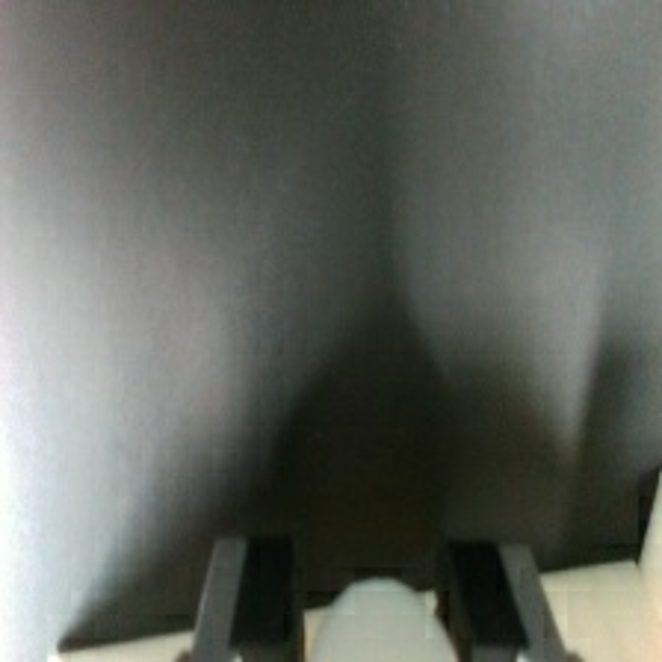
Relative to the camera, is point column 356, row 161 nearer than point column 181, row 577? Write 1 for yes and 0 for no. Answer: 1
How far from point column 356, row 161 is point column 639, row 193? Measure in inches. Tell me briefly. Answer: About 1.8 inches, straight-line.
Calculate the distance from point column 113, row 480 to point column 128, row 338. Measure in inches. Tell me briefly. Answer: Somewhere around 0.7 inches.
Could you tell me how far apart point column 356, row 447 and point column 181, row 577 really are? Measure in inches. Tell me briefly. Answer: approx 1.4 inches
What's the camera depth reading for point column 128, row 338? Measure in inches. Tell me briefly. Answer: Somewhere near 2.9 inches.
